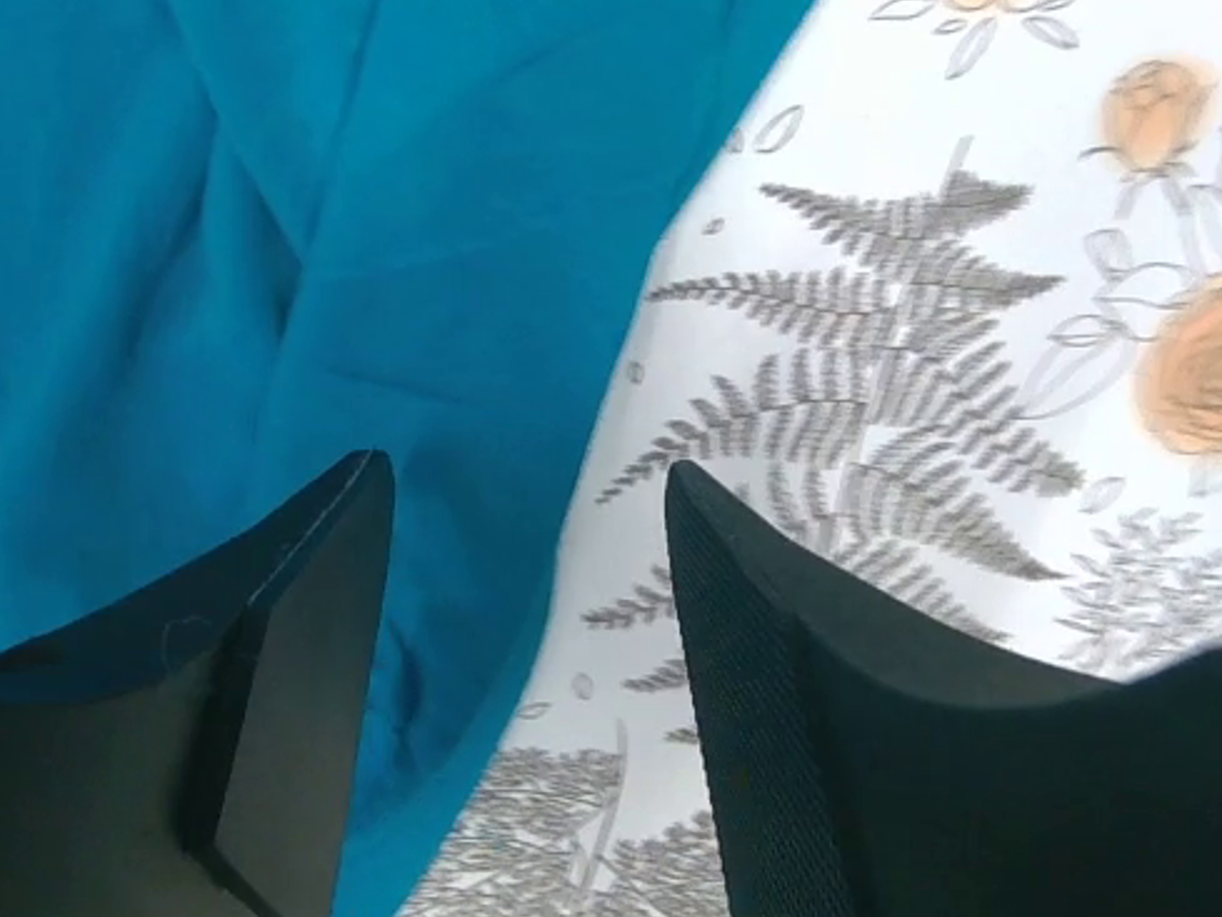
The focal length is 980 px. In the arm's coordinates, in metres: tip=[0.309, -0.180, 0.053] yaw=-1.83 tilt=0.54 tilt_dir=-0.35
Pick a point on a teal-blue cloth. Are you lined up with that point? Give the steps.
Teal-blue cloth: at (241, 113)
Spot straight below the gripper: (515, 409)
Offset right in the picture: about -0.044 m
Offset up in the picture: about 0.052 m
Picture right, in the arm's axes = (cos(yaw), sin(yaw)) = (cos(-1.83), sin(-1.83)) = (-0.256, -0.967)
Picture up, in the arm's axes = (-sin(yaw), cos(yaw)) = (0.967, -0.256)
Move = offset right * picture right + offset up * picture up = -0.044 * (-0.256, -0.967) + 0.052 * (0.967, -0.256) = (0.062, 0.029) m
Target = tip + move = (0.309, -0.180) + (0.062, 0.029) = (0.371, -0.151) m
Length of the move = sqrt(0.062^2 + 0.029^2) = 0.068 m
Lined up (within 0.02 m)? 0.068 >= 0.02, so no
